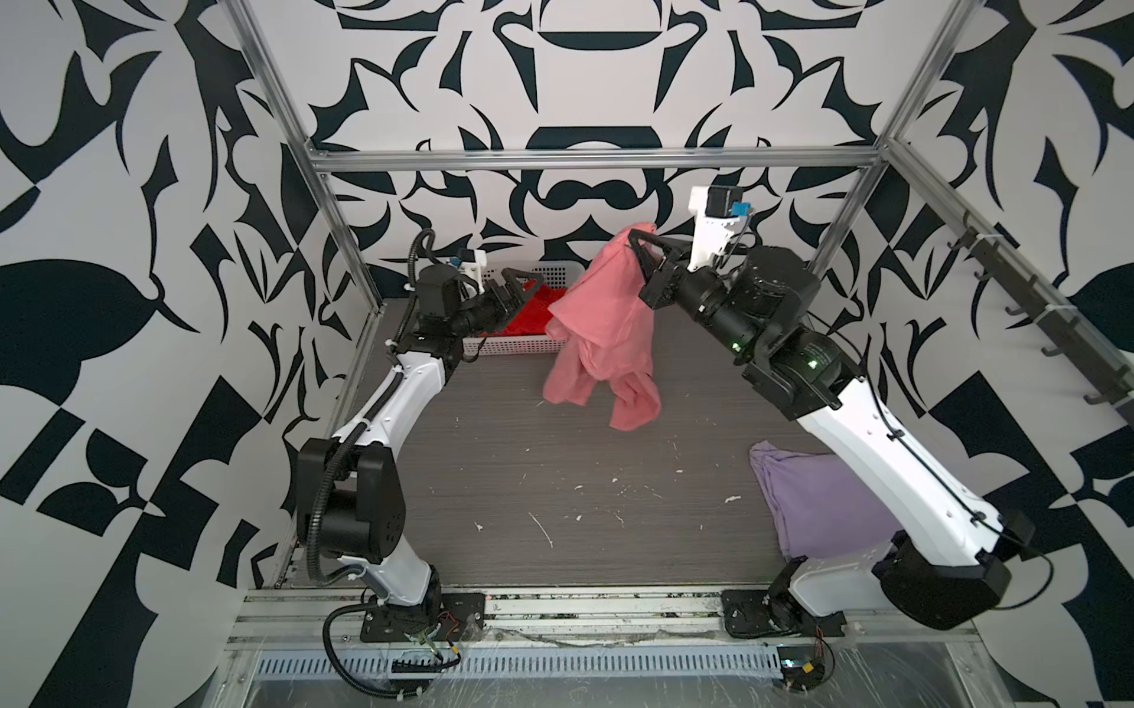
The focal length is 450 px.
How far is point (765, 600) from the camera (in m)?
0.759
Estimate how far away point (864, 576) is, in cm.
50.9
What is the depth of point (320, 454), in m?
0.457
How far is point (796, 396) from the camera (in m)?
0.435
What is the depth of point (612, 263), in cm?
60.3
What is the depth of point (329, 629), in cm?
67.9
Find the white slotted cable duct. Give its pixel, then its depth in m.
(681, 659), 0.715 m
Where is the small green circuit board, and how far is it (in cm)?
(800, 664), 71.9 cm
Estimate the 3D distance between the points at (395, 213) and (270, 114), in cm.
29.4
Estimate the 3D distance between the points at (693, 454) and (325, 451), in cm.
71.6
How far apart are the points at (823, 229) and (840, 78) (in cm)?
36.0
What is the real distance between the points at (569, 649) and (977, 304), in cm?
87.7
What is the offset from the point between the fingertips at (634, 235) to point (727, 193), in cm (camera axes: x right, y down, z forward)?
7.9, -1.4, -11.5
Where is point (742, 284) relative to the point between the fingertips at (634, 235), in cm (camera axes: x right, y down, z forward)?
8.5, 8.2, -13.8
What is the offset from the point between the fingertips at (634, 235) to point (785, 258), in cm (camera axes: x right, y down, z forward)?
11.8, 6.0, -15.5
